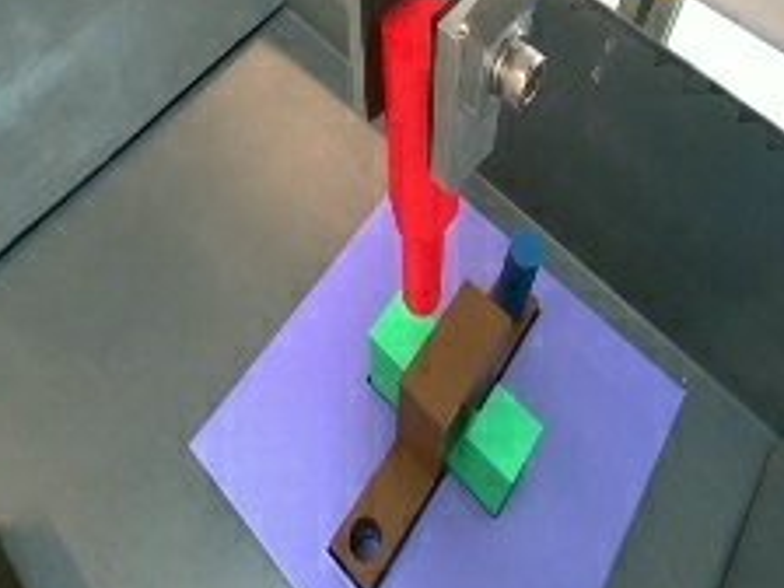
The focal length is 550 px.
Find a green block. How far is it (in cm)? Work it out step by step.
Position in the image: (491, 453)
Edge pixels: (469, 491), (520, 407)
Span in the image = √((520 − 469)² + (491 − 407)²) = 98 px
True span ≈ 5.5 cm
Distance = focal length × true span / span in the image = 550 × 5.5 / 98 = 30.9 cm
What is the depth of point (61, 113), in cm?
47.3
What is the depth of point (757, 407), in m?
0.405
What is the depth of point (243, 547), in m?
0.367
